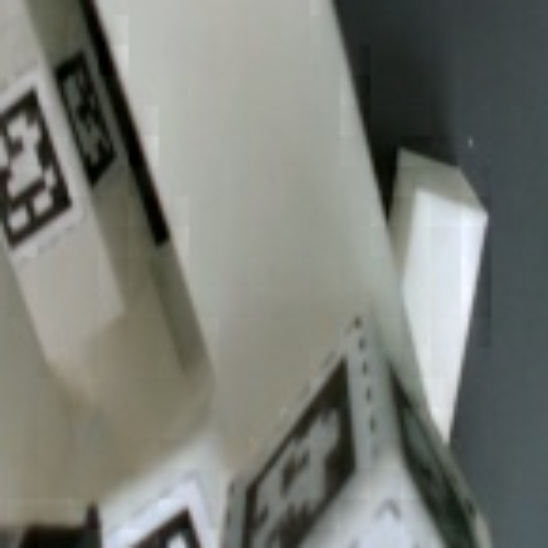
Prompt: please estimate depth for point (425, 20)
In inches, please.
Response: 7.3 in.

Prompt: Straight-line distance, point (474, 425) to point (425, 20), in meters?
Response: 0.083 m.

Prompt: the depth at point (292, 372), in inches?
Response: 3.7 in.

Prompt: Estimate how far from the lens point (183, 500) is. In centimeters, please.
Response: 10.1 cm.

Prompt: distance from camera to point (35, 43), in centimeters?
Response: 15.6 cm.

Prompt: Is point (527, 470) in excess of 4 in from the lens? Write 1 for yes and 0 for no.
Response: 1

